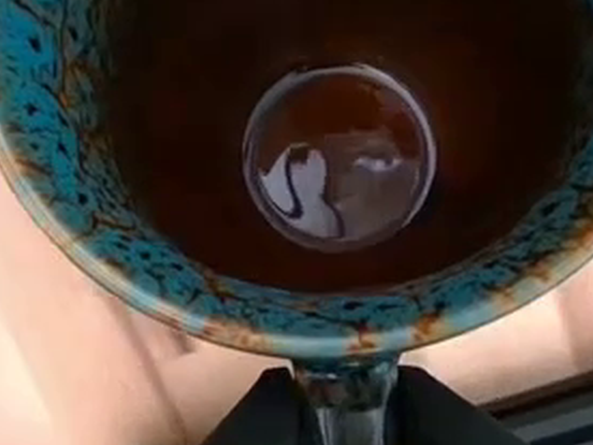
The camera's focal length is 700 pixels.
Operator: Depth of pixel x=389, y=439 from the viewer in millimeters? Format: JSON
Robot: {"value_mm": 94}
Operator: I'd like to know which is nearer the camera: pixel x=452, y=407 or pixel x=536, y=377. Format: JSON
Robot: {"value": "pixel x=452, y=407"}
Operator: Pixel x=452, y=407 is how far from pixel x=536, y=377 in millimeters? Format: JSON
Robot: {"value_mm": 176}
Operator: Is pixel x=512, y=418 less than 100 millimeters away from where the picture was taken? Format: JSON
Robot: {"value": false}
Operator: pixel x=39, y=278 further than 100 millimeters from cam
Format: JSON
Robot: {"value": true}
